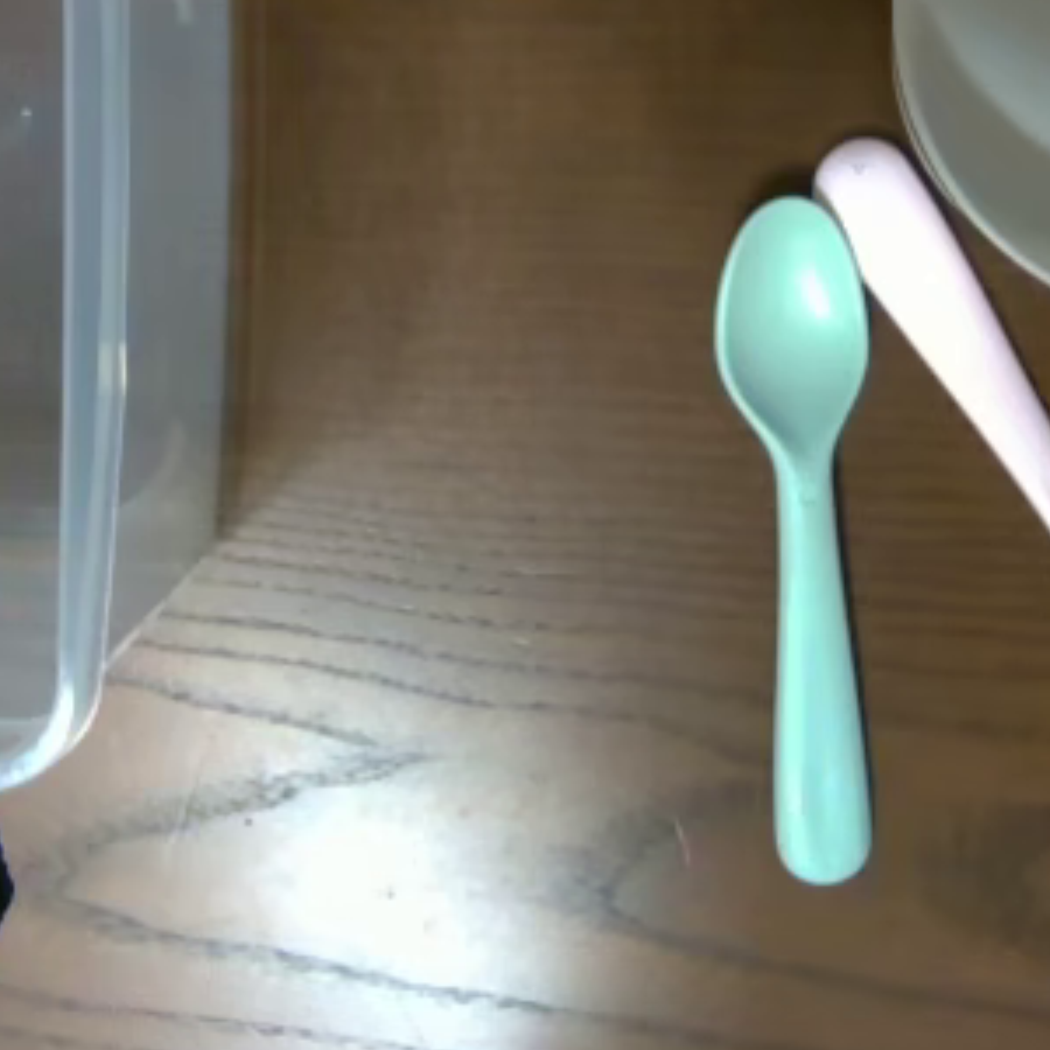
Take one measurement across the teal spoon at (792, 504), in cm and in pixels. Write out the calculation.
Actual size ≈ 16.0 cm
Opposite edges: (792, 197), (792, 873)
Size in pixels = 873 − 197 = 676 px
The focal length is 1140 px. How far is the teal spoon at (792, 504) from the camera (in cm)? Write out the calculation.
Distance from the camera = focal length × actual size ÷ size in pixels = 1140 × 16.0 ÷ 676 = 27.0 cm
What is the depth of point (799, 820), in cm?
27.2
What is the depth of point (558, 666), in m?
0.273
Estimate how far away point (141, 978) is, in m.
0.294
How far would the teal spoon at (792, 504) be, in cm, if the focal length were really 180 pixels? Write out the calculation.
Distance from the camera = focal length × actual size ÷ size in pixels = 180 × 16.0 ÷ 676 = 4.3 cm
